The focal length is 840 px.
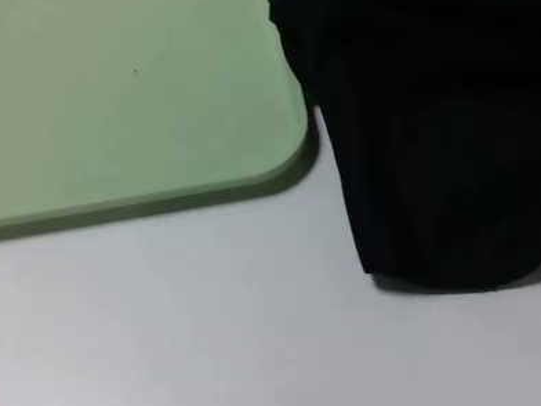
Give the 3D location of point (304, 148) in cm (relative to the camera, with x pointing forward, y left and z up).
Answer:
(42.9, -1.7, 2.8)

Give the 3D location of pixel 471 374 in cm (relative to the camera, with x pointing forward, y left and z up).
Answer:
(36.5, -8.7, -7.4)

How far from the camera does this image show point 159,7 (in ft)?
1.580

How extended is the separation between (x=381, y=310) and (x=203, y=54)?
176mm

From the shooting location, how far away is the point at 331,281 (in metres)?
0.392

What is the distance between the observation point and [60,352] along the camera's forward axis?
1.264 feet

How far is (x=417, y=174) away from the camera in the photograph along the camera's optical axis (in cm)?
40.3

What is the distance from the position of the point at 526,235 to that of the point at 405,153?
6.9cm

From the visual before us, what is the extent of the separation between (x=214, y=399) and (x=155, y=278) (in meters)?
0.066

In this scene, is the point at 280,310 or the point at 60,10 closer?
the point at 280,310

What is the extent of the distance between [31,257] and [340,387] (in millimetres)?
161

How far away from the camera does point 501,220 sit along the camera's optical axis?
0.392 metres

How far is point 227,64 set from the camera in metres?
0.457

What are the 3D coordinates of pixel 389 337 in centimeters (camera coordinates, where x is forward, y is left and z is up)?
(37.6, -5.3, -6.0)

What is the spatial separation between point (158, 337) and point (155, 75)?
15.0 centimetres

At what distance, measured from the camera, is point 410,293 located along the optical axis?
0.386m

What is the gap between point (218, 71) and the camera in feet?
1.493

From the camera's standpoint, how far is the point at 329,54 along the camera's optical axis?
0.410 m

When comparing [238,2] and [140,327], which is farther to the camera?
[238,2]

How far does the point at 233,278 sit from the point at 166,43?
149 millimetres
